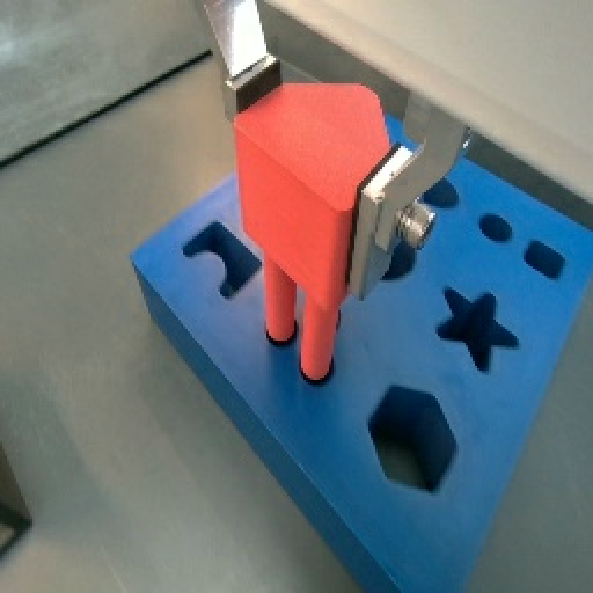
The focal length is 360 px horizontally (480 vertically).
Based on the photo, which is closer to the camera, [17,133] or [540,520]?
[540,520]

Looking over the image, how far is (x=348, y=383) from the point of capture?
19.1 cm

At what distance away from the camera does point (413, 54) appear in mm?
74

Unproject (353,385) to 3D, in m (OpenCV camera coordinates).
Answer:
(0.033, 0.035, 0.190)

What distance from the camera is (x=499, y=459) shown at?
6.72 inches

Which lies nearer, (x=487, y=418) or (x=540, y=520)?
(x=487, y=418)

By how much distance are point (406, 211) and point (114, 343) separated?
0.23 meters

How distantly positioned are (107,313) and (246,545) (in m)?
0.17

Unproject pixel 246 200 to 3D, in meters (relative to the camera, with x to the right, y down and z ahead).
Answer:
(-0.017, -0.028, 0.142)

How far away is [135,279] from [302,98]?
0.21 metres

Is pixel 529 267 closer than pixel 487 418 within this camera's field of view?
No

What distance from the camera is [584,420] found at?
0.763 feet

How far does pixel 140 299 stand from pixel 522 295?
10.48 inches

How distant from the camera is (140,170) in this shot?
360 mm

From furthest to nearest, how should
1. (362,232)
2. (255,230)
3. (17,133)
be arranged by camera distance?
(17,133)
(255,230)
(362,232)

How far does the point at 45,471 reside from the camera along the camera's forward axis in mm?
218

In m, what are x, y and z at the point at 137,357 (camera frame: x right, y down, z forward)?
(-0.108, 0.033, 0.256)

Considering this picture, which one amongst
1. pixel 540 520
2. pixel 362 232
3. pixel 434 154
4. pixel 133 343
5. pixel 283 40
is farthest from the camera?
pixel 283 40

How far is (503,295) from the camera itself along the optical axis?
21.9cm

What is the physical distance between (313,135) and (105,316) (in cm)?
21.7

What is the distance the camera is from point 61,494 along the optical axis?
0.21 meters

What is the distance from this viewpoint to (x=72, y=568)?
0.633ft

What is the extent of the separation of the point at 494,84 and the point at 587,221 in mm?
324
